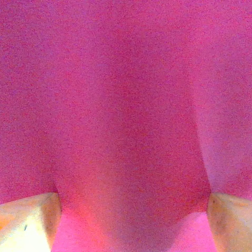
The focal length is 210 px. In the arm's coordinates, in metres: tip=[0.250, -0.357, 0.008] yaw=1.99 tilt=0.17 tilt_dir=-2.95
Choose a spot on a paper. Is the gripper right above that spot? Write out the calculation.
Paper: pixel (130, 105)
Where the gripper would land: (133, 190)
Error right in the image ≈ -0.001 m
Error up in the image ≈ 0.041 m
Image right, in the arm's axes = (cos(yaw), sin(yaw)) = (cos(1.99), sin(1.99)) = (-0.407, 0.913)
Image up, in the arm's axes = (-sin(yaw), cos(yaw)) = (-0.913, -0.407)
Move = error right * image right + error up * image up = -0.001 * (-0.407, 0.913) + 0.041 * (-0.913, -0.407) = (-0.037, -0.018) m
Target = tip + move = (0.250, -0.357) + (-0.037, -0.018) = (0.213, -0.375) m
Distance to move = sqrt((-0.037)^2 + (-0.018)^2) = 0.041 m
Lined up (within 0.02 m)? 0.041 >= 0.02, so no
